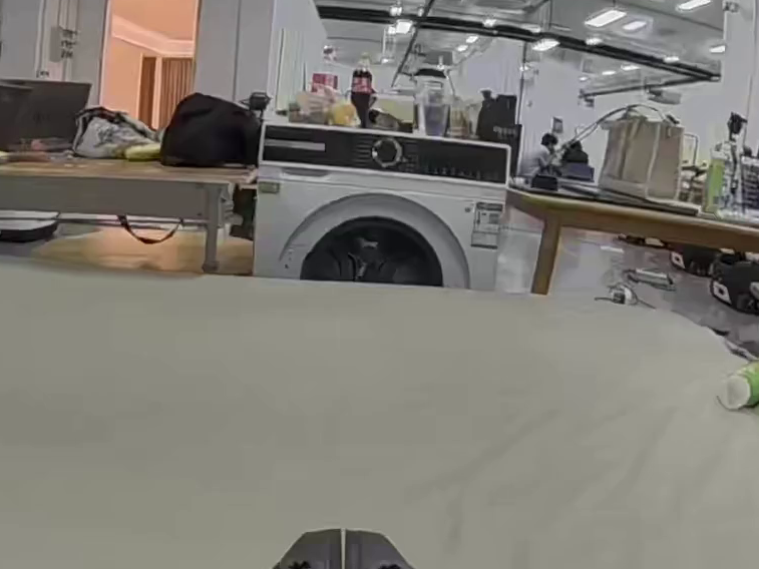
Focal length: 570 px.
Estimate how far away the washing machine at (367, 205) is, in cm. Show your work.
True size ≈ 57.8 cm
Edges: (257, 199), (503, 213)
Apparent size = √((503 − 257)² + (213 − 199)²) = 246 px
Depth = focal length × true size ÷ apparent size = 570 × 57.8 ÷ 246 = 133.9 cm
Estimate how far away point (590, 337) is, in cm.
81.3
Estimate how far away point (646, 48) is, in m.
7.05
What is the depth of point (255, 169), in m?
1.24
